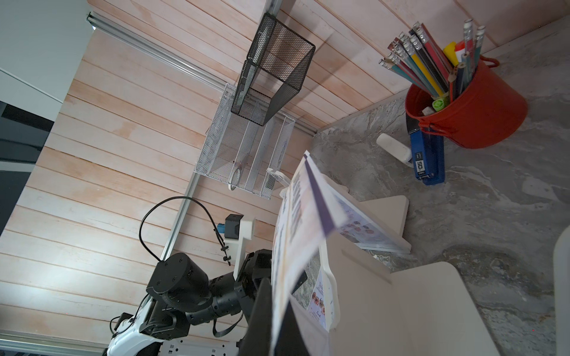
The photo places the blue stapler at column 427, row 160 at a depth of 354 millimeters.
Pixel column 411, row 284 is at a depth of 321 millimeters.
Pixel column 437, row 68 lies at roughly 281 millimeters from the camera.
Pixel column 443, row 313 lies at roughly 290 millimeters from the camera.
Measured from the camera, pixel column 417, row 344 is 311 millimeters away.
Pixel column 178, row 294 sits 282 millimeters from the camera.
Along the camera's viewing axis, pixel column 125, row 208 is 761 millimeters out.
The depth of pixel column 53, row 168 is 700 millimeters.
